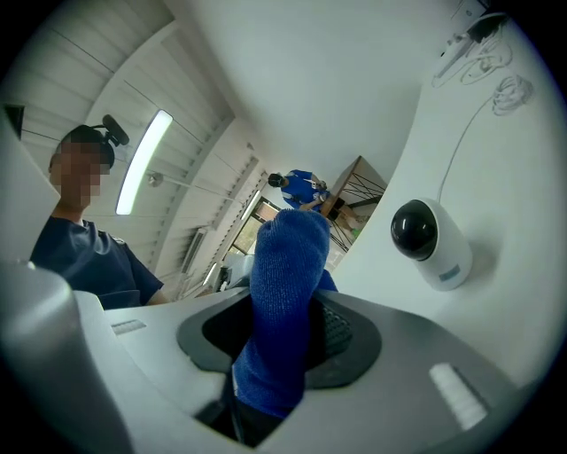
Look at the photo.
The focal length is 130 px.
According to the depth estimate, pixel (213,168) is 7.6 feet from the camera.
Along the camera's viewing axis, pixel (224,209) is 11.5 feet out.
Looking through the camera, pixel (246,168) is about 11.3 feet away.
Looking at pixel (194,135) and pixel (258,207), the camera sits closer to pixel (194,135).
